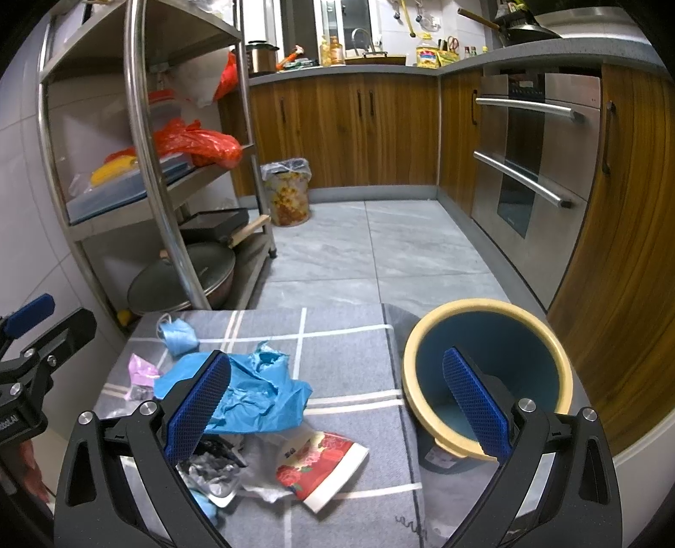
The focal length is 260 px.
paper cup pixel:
(324, 465)
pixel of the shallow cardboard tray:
No shallow cardboard tray visible
